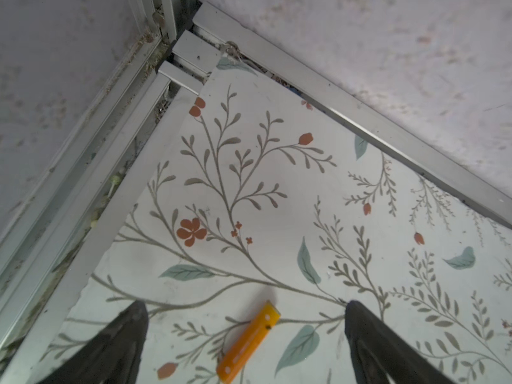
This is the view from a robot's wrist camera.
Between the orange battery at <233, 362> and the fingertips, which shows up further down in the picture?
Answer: the orange battery at <233, 362>
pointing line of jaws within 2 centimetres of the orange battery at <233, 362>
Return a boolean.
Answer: false
